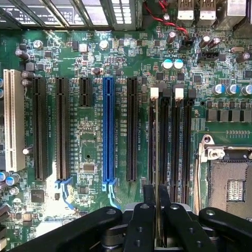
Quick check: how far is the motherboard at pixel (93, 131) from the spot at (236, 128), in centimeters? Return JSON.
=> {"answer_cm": 13.0}
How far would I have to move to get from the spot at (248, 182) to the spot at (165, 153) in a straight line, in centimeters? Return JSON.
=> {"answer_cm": 8.0}
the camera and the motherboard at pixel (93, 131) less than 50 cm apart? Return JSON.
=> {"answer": true}
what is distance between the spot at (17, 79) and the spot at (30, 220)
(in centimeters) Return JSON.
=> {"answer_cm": 12.9}
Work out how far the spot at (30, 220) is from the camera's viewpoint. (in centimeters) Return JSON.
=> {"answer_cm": 19.6}
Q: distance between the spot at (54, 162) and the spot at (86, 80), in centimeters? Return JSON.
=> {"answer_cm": 7.9}
